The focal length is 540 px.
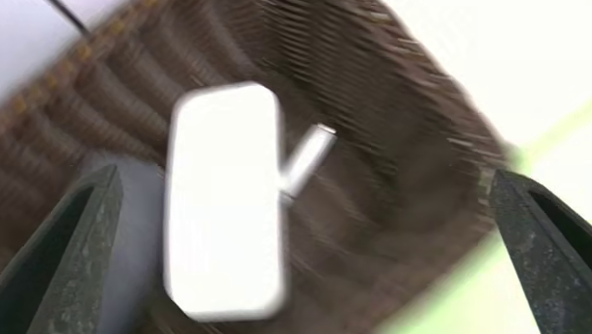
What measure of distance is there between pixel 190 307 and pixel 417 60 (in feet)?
0.542

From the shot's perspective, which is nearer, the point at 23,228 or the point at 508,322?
the point at 508,322

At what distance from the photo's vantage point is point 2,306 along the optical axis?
0.080 metres

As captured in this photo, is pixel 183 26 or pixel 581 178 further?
pixel 581 178

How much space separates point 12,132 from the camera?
0.267 metres

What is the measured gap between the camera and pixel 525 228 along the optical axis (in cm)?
11.3

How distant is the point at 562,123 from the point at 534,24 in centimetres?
6.6

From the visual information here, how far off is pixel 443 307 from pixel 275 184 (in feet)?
0.395

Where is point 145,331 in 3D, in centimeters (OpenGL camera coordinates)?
(-9.2, -10.0, -31.6)

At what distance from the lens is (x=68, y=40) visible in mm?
264

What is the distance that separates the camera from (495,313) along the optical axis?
0.990 ft

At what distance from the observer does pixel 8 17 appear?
9.23 inches

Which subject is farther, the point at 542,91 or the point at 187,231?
the point at 542,91

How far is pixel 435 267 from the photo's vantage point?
219 mm

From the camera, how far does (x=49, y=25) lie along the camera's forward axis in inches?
9.91

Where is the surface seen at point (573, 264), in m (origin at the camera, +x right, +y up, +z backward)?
(0.048, -0.017, -0.095)

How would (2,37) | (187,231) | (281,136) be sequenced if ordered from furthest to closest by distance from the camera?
(281,136), (187,231), (2,37)

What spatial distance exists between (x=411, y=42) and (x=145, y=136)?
17.0 cm

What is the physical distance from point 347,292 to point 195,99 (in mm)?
143

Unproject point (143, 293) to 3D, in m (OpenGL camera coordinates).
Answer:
(-0.086, -0.071, -0.293)

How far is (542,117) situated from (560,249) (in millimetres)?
251

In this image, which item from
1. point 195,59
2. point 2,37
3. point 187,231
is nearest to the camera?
point 2,37

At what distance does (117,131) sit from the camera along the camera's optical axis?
0.312 meters
